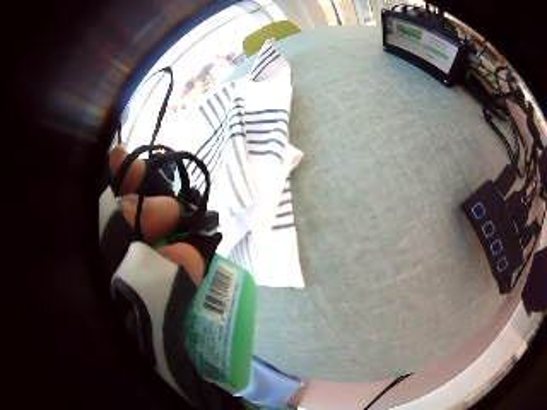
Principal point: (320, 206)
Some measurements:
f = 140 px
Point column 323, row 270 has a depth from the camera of 4.9 inches.
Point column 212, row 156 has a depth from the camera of 5.6 inches.
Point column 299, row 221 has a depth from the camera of 5.3 inches.
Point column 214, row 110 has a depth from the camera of 4.3 inches.
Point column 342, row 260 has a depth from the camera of 4.7 inches.
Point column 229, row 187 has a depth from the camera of 4.0 inches.
